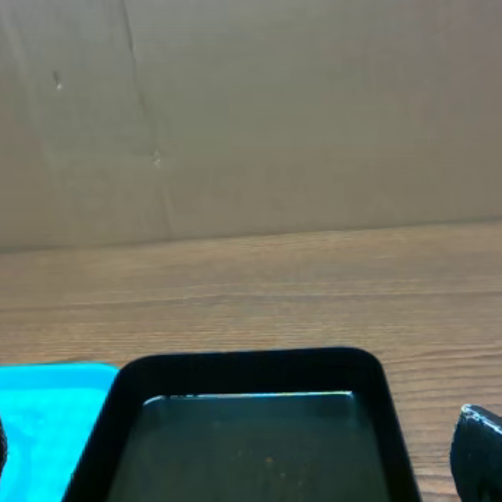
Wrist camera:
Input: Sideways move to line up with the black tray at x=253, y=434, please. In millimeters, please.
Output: 18 mm right
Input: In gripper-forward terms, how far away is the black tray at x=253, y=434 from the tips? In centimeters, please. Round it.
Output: around 17 cm
